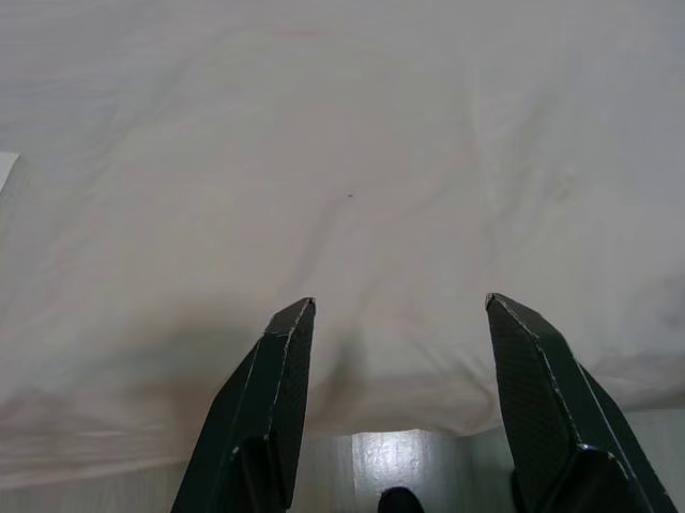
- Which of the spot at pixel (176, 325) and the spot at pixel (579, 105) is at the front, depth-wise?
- The spot at pixel (176, 325).
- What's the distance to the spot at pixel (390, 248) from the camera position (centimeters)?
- 22.9 cm.
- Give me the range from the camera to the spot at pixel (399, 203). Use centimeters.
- 24.2 cm.
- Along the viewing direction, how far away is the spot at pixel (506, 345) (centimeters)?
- 9.5 cm.
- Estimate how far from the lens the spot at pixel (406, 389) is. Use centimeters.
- 21.4 cm.
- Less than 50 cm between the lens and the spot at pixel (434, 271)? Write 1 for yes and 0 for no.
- 1
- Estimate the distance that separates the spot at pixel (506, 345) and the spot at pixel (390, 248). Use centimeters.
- 13.7 cm.
